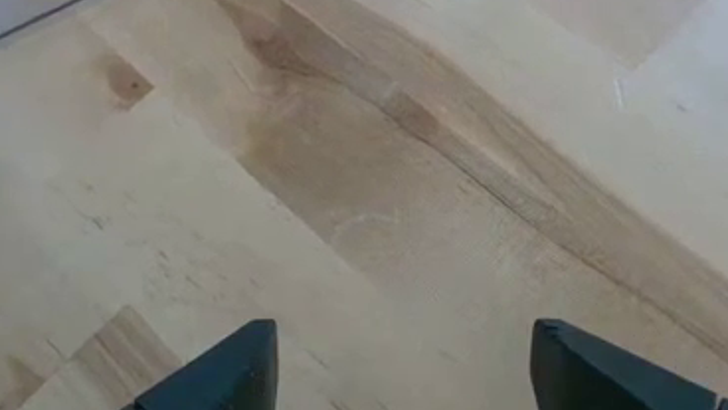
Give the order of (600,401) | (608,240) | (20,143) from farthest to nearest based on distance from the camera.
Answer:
(20,143) → (608,240) → (600,401)

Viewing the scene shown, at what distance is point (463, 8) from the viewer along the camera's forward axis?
183 millimetres

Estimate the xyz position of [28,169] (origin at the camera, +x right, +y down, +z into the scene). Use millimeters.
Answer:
(-91, -10, 175)

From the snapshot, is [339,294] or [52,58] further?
[52,58]

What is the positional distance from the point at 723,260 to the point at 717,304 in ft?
0.04

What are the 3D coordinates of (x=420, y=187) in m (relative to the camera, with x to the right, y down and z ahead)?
(0.014, -0.004, 0.163)

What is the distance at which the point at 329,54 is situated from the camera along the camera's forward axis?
18.1 centimetres

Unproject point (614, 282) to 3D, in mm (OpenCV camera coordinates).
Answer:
(58, 18, 148)

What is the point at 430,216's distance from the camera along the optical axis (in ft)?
0.52

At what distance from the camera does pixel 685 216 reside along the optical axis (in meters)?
0.15

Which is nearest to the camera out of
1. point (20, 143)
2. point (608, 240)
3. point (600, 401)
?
point (600, 401)

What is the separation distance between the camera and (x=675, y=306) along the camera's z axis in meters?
0.14

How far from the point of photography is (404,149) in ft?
0.55

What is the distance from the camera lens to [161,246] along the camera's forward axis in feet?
0.53

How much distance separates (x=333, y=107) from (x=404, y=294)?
5.5cm

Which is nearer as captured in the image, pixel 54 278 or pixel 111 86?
pixel 54 278

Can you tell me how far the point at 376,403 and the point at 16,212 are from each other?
4.24 inches

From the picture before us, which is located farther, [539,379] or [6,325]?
[6,325]

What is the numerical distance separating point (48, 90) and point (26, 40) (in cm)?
2.1

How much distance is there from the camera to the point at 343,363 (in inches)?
5.76

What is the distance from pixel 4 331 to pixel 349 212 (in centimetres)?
9.0

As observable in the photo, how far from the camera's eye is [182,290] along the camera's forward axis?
157mm

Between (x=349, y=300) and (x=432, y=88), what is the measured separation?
2.42 inches
